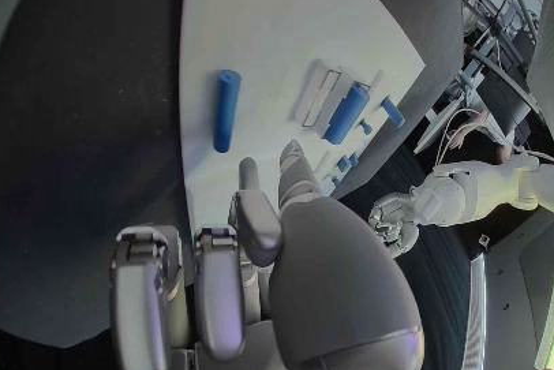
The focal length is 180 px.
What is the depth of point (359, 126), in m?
0.269
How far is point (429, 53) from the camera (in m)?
0.225
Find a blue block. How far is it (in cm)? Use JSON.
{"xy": [228, 81], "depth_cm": 9.2}
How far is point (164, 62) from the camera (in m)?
0.074
